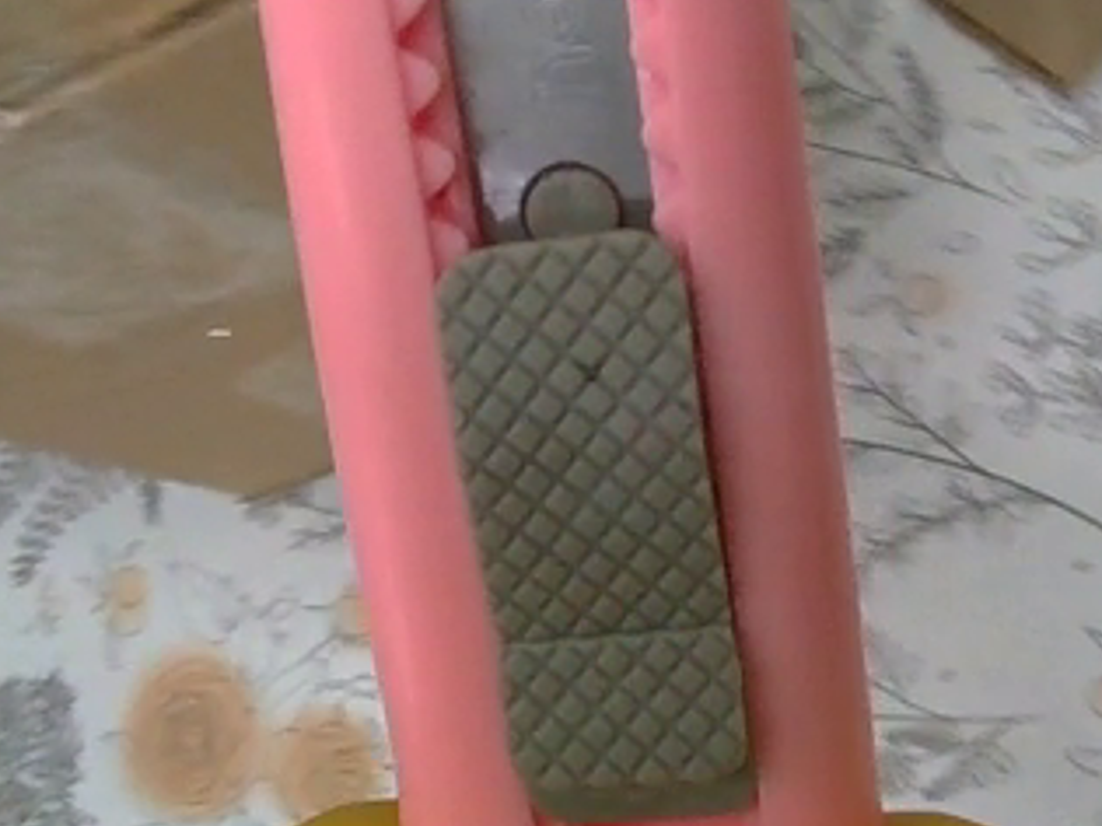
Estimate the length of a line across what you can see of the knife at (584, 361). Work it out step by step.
True size ≈ 2.7 cm
Edge pixels: (326, 395), (822, 331)
Size in the image = sqrt((822 - 326)^2 + (395 - 331)^2) = 500 px
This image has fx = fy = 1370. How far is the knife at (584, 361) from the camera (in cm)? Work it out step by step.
Depth = focal length * true size / size in the image = 1370 * 2.7 / 500 = 7.4 cm
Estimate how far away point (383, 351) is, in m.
0.073
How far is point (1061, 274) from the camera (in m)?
0.281
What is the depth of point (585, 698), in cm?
7.4
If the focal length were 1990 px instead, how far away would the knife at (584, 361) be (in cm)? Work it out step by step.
Depth = focal length * true size / size in the image = 1990 * 2.7 / 500 = 10.7 cm
